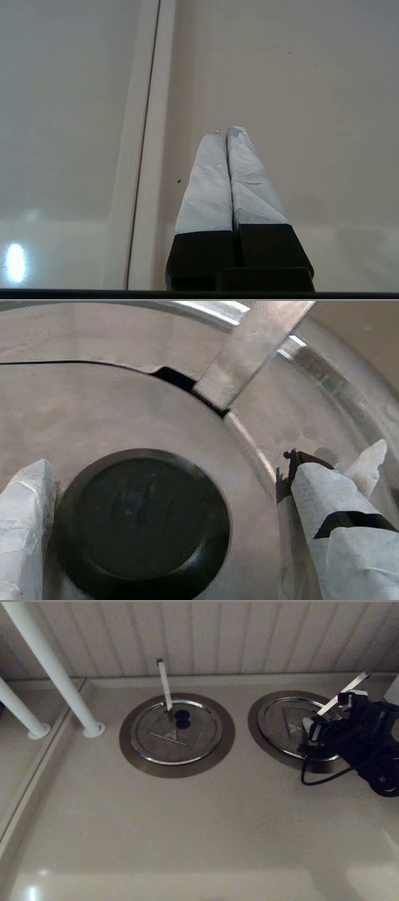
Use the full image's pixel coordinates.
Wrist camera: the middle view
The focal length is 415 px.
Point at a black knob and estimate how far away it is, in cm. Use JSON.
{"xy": [142, 522], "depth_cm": 10.3}
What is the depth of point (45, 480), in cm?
11.5
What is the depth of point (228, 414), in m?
0.150
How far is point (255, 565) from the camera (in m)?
0.119
